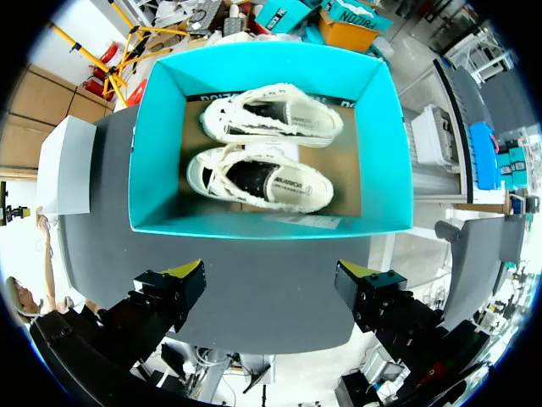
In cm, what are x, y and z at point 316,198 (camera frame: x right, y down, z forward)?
(7.7, -0.5, 30.6)

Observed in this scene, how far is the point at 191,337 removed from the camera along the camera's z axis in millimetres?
350

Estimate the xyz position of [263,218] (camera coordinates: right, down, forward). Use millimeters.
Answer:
(-13, 27, 284)

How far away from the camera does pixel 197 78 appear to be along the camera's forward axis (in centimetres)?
25.9

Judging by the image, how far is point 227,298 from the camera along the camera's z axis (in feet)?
1.147

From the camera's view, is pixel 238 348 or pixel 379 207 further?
pixel 238 348

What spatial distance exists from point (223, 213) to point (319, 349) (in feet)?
1.475

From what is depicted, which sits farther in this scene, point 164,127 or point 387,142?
point 164,127

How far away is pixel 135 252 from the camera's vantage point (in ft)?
1.138

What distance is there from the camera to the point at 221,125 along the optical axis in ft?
0.934

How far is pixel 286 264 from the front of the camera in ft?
1.151

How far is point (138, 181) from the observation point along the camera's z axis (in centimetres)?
20.7

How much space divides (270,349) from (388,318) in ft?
1.509

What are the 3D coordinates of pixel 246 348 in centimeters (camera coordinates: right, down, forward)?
(-6.7, 38.7, 35.2)

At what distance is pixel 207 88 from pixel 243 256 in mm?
352

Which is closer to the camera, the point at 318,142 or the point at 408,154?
the point at 408,154

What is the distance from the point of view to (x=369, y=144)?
0.974ft

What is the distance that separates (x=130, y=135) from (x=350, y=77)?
531 millimetres

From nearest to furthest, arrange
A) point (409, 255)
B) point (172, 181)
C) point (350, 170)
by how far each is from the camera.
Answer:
point (172, 181), point (350, 170), point (409, 255)

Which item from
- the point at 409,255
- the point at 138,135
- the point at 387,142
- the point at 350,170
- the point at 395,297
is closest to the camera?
the point at 395,297

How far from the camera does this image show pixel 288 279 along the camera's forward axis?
351 millimetres

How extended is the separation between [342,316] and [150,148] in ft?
1.776

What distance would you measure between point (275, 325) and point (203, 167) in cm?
37.8
